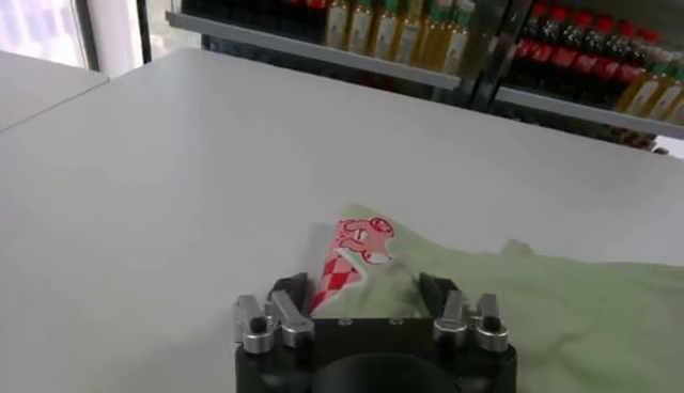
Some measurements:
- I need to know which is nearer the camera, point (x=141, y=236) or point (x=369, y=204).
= point (x=141, y=236)
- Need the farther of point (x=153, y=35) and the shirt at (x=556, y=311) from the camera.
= point (x=153, y=35)
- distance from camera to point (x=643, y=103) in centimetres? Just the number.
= 111.0
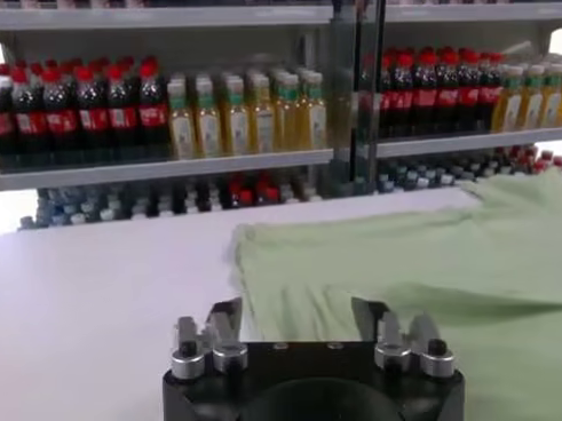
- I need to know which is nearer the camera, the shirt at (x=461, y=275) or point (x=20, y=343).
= point (x=20, y=343)
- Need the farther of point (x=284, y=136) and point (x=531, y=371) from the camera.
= point (x=284, y=136)
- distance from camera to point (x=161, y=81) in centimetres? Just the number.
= 96.6
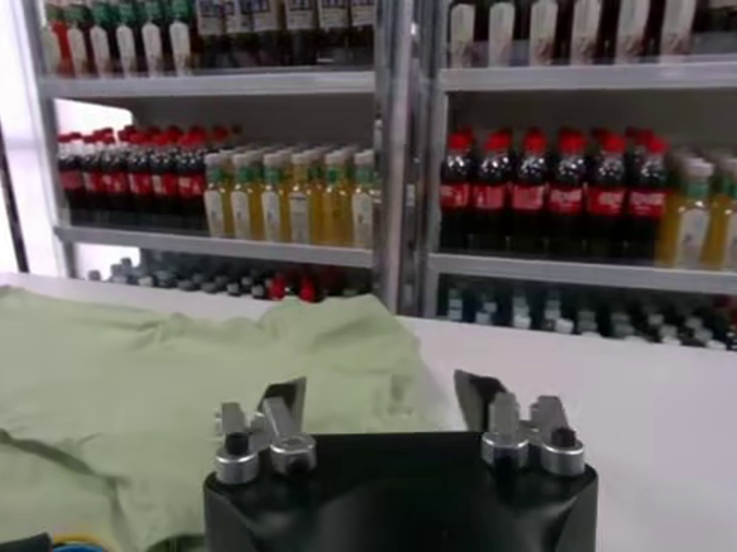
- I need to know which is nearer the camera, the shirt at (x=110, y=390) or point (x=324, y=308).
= shirt at (x=110, y=390)
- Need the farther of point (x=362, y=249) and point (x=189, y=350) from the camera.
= point (x=362, y=249)
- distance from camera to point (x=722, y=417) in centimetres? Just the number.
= 34.0
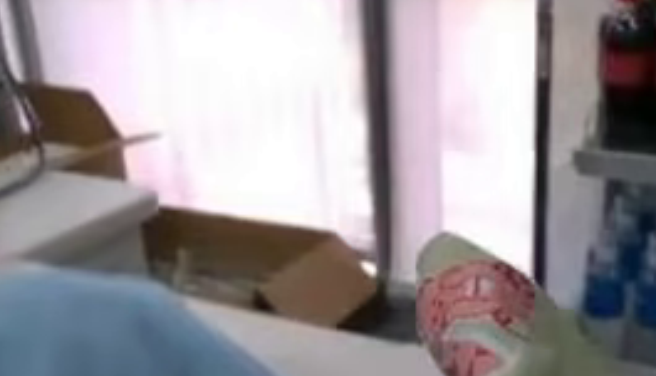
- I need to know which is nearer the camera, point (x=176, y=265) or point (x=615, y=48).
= point (x=615, y=48)
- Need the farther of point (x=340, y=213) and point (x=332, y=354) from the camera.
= point (x=340, y=213)
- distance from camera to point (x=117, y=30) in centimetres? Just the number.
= 246.9
